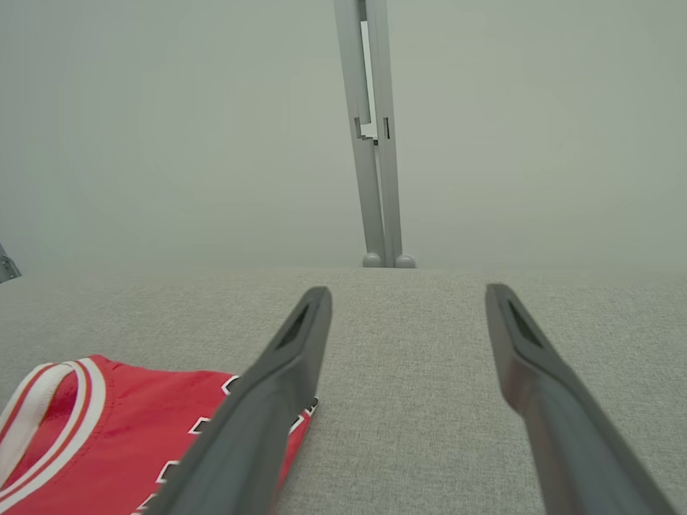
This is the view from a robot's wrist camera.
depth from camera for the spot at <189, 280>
50.9 centimetres
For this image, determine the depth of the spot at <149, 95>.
77.9 centimetres
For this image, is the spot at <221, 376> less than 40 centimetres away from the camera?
Yep
